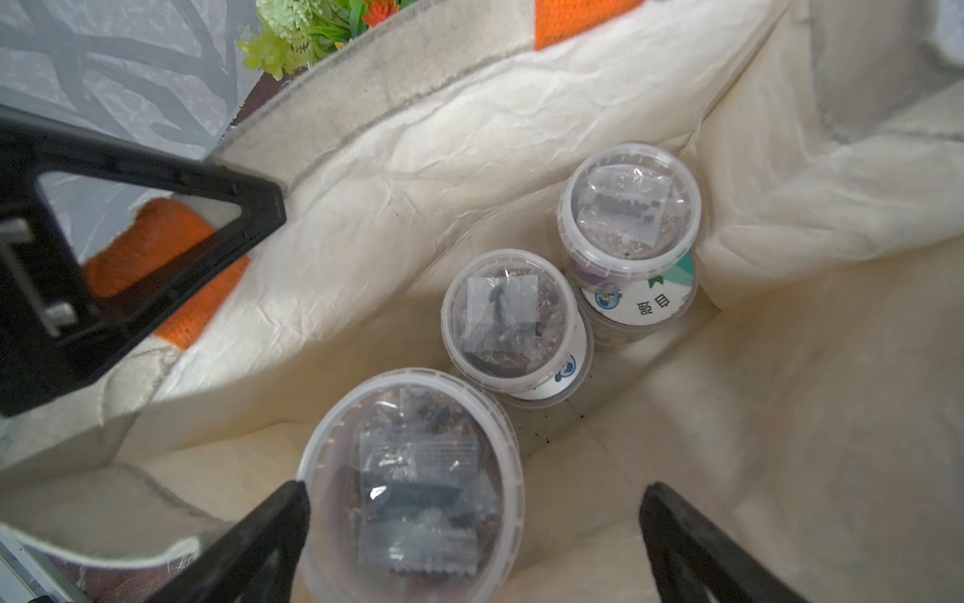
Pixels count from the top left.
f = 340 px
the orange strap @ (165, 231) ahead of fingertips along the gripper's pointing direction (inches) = 1.7
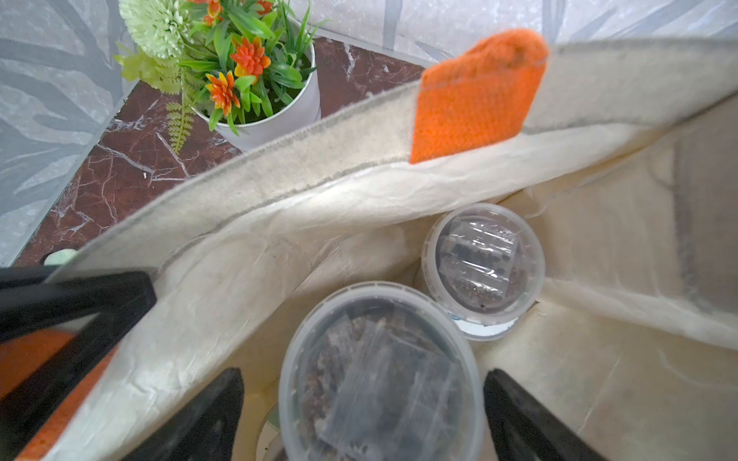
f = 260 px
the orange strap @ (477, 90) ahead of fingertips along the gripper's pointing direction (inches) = 0.9
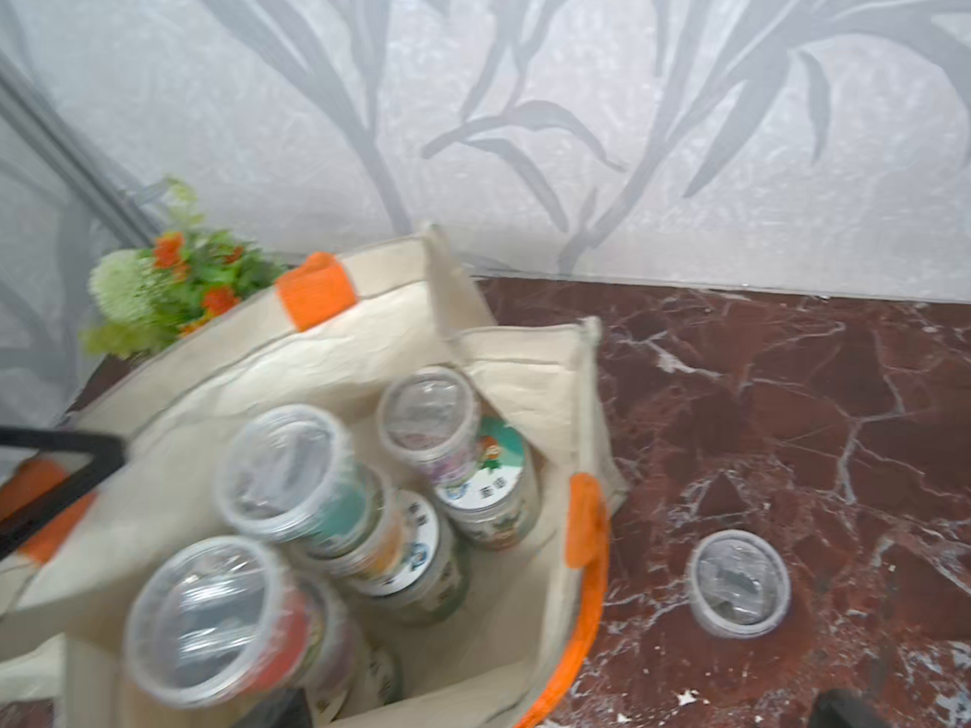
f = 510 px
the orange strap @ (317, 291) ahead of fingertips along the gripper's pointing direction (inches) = 8.8
